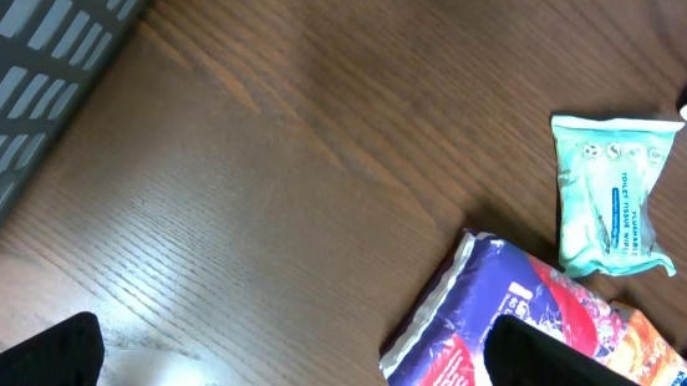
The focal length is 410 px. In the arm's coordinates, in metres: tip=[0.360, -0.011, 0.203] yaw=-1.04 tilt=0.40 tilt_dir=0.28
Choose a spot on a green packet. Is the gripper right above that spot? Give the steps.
Green packet: pixel (614, 151)
Spot straight below the gripper: (261, 219)
Gap right in the image: about 0.255 m
Gap up in the image: about 0.055 m
Image right, in the arm's axes = (cos(yaw), sin(yaw)) = (cos(-1.04), sin(-1.04)) = (0.506, -0.862)
Image up, in the arm's axes = (-sin(yaw), cos(yaw)) = (0.862, 0.506)
Move = gap right * image right + gap up * image up = 0.255 * (0.506, -0.862) + 0.055 * (0.862, 0.506) = (0.176, -0.192) m
New position = tip + move = (0.360, -0.011) + (0.176, -0.192) = (0.536, -0.203) m
Distance to move = sqrt(0.176^2 + (-0.192)^2) = 0.260 m
Lined up (within 0.02 m)? 0.260 >= 0.02, so no
